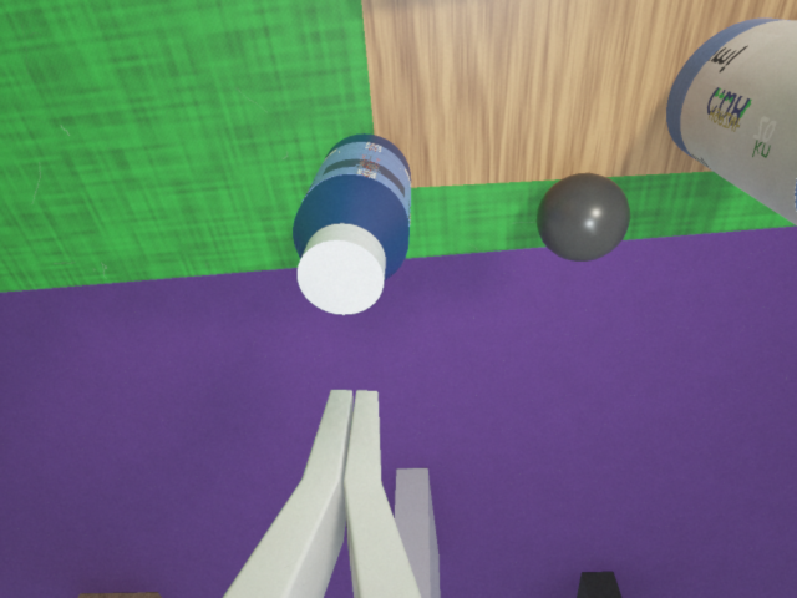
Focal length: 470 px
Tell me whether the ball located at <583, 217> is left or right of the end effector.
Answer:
right
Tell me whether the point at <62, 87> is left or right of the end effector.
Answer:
left
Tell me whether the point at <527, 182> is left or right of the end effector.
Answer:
right
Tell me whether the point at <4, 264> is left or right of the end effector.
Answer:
left
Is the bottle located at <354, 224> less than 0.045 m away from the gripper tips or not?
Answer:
No
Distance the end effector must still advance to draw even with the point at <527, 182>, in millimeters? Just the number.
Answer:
164
